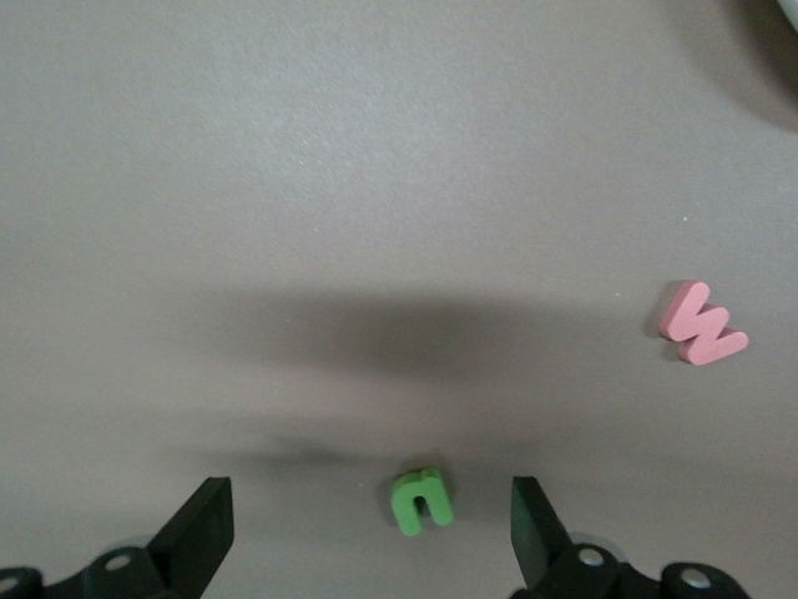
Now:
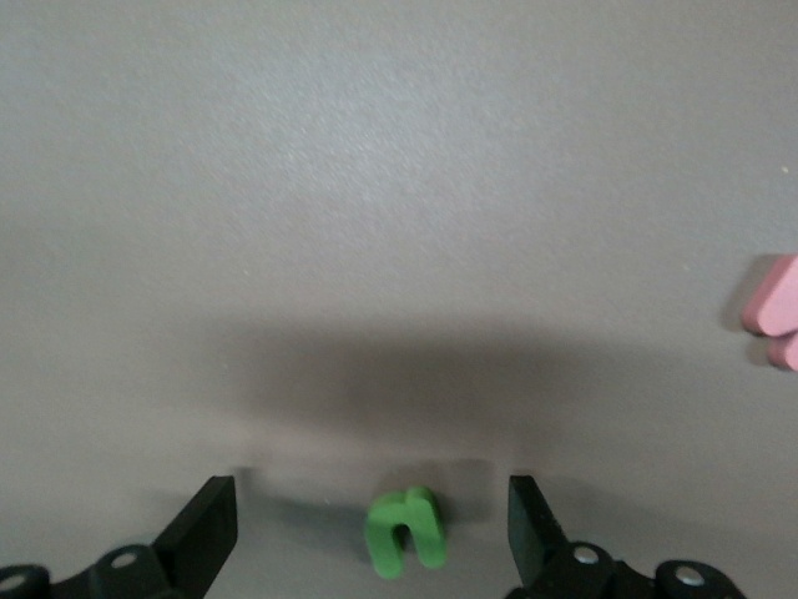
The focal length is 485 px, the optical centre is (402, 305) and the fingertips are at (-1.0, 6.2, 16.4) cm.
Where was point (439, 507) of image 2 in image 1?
[446, 481]
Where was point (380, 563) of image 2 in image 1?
[405, 525]
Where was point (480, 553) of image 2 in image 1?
[481, 515]
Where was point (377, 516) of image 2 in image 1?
[399, 491]
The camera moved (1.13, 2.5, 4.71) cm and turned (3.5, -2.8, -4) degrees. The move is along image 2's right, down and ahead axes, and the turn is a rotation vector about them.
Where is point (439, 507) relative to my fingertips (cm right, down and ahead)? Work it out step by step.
Same point in image 1: (446, 481)
Lens distortion: small
With the camera's turn undone = (446, 481) rotated by (-3.5, 2.8, 4) degrees = (458, 520)
Parallax in x = 458 - 439 = 19 px
Pixels from centre = 458 - 402 = 56 px
Depth = (focal length * move right - pixels from centre * move ahead) / parallax = (485 * 1.13 - 56 * 4.71) / 19 = (548.05 - 263.76) / 19 = 284.29 / 19 = 15.0 cm
Right of the camera = (x - centre x) * depth / focal length = (439 - 402) * 15.0 / 485 = 1.1 cm
Down from the camera = (y - centre y) * depth / focal length = (507 - 305) * 15.0 / 485 = 6.2 cm
Offset = (right, down, depth) - fingertips = (1.1, 6.2, 15.0) - (-1.0, 6.2, 16.4) = (2.1, 0.0, -1.4) cm
Would the fingertips close on that exact spot? maybe
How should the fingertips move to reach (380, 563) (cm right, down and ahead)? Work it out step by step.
Same point in image 1: (405, 525)
Lens distortion: small
With the camera's turn undone = (405, 525) rotated by (-3.5, 2.8, 4) degrees = (412, 562)
Parallax in x = 412 - 380 = 32 px
Pixels from centre = 412 - 402 = 10 px
Depth = (focal length * move right - pixels from centre * move ahead) / parallax = (485 * 1.13 - 10 * 4.71) / 32 = (548.05 - 47.1) / 32 = 500.95 / 32 = 15.7 cm
Right of the camera = (x - centre x) * depth / focal length = (380 - 402) * 15.7 / 485 = -0.7 cm
Down from the camera = (y - centre y) * depth / focal length = (563 - 305) * 15.7 / 485 = 8.4 cm
Offset = (right, down, depth) - fingertips = (-0.7, 8.4, 15.7) - (-1.0, 6.2, 16.4) = (0.3, 2.2, -0.7) cm
Would the fingertips close on that exact spot? no
